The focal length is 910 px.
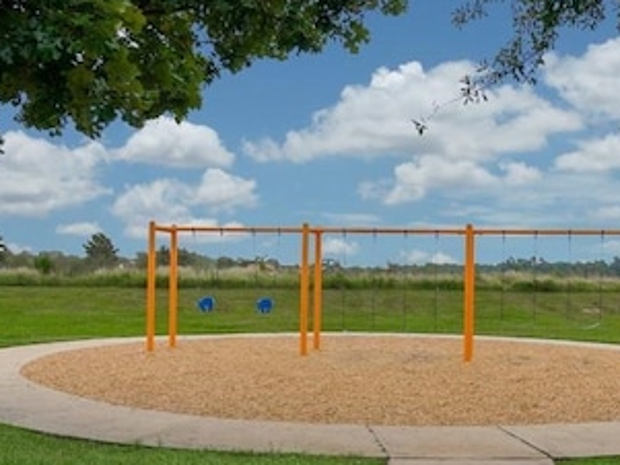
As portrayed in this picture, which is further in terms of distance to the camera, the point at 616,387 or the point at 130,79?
the point at 616,387

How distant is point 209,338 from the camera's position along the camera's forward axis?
50.7 feet

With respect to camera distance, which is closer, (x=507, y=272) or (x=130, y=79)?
(x=130, y=79)

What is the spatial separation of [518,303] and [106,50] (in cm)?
2366

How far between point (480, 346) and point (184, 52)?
30.4 ft

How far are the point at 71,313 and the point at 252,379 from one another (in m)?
13.7

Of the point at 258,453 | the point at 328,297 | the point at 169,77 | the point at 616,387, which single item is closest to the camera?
the point at 169,77

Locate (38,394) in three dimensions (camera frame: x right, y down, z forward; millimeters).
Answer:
(-2680, 1612, 9227)

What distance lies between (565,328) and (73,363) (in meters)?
12.3

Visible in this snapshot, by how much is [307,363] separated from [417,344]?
3.20 meters

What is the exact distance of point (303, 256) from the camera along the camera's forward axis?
43.8 ft

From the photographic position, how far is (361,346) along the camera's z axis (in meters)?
13.8

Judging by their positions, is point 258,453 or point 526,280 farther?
point 526,280

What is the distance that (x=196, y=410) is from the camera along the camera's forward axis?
27.2 ft

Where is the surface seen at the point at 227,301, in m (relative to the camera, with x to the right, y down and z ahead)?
(-2.25, 1.93, 25.43)

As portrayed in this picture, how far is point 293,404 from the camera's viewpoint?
854cm

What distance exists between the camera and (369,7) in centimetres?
614

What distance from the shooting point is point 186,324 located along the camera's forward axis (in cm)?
2025

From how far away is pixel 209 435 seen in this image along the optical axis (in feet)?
23.2

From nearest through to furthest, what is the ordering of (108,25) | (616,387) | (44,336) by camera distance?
(108,25), (616,387), (44,336)

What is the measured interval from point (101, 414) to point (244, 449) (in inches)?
79.4

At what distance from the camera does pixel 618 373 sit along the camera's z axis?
10.7 metres

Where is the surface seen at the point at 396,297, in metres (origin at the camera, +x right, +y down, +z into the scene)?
(2.65, 1.98, 27.56)
